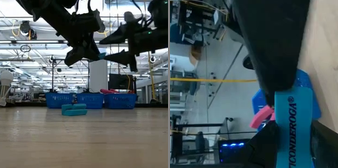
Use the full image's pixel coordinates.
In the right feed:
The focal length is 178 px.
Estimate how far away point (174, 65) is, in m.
4.771
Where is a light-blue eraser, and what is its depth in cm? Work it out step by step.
Location: (294, 131)
Endpoints: (279, 132), (310, 133)
Apparent size = √((310 − 279)² + (133 − 132)²) = 31 px
Physical size ≈ 1.7 cm
Distance from the camera = focal length × physical size ÷ apparent size = 178 × 1.7 ÷ 31 = 9.8 cm
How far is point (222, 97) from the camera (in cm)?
395.0
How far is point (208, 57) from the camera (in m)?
5.356
